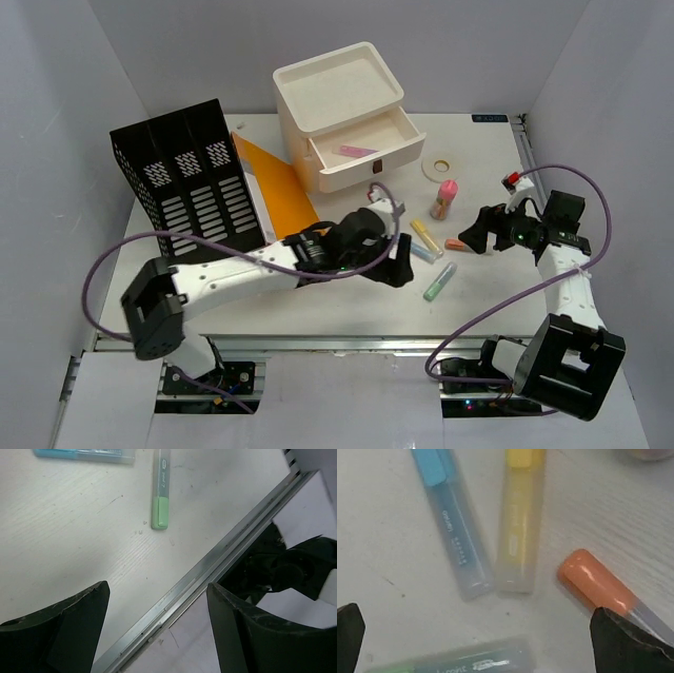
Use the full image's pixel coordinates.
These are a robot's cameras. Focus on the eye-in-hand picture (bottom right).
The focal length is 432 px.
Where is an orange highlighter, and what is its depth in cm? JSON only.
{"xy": [604, 587], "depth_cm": 23.6}
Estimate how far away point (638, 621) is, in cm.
23.6
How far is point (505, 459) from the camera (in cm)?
27.5
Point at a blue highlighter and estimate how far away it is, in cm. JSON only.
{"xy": [450, 508], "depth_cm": 26.8}
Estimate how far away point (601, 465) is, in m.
0.258
